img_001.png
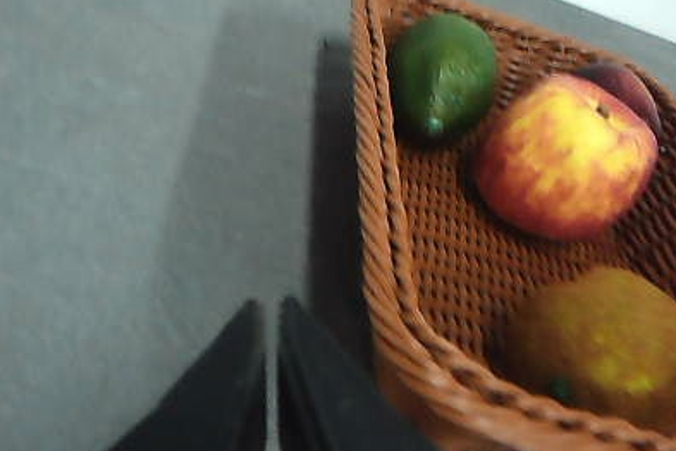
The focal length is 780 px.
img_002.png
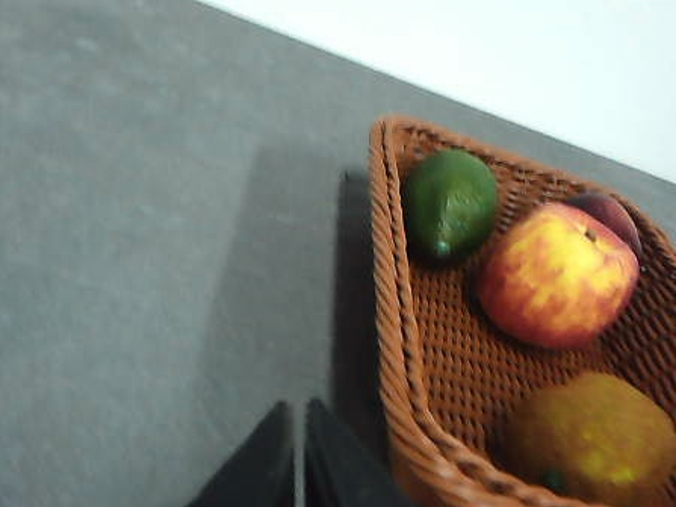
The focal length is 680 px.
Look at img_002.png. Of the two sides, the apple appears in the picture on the right.
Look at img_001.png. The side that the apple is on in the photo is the right.
